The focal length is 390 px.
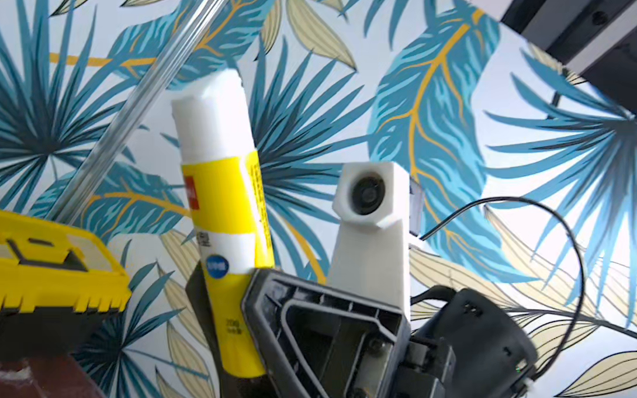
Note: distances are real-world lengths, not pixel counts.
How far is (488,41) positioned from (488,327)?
0.63 meters

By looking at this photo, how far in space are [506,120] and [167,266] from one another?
0.67 metres

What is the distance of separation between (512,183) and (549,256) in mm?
127

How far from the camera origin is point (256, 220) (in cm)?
12.4

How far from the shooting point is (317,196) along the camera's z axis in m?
0.74

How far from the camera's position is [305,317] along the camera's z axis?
155mm

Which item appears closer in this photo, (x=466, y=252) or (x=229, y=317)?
(x=229, y=317)

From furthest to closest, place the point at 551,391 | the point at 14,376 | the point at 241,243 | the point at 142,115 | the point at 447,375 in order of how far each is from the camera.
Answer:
the point at 142,115
the point at 551,391
the point at 14,376
the point at 447,375
the point at 241,243

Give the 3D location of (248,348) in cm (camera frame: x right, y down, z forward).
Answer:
(-2.4, 4.8, 12.7)

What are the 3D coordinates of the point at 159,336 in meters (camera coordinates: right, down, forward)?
(-0.322, 0.261, 0.734)

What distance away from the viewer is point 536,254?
70.4cm

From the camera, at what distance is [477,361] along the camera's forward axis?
0.772 feet

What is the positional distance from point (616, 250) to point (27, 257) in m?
0.92

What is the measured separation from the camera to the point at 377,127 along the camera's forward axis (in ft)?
2.46

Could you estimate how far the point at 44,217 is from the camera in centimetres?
75.0

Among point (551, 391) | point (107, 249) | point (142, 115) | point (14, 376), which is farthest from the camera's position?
point (142, 115)

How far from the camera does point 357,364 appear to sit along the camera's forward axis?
16.1 cm

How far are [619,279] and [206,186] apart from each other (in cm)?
78.1

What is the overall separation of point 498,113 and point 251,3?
0.50 m

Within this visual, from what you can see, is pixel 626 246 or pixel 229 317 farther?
pixel 626 246

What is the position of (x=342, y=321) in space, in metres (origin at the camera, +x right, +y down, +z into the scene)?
(0.009, 0.047, 0.159)

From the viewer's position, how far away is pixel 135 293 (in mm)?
749

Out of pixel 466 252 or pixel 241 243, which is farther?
pixel 466 252
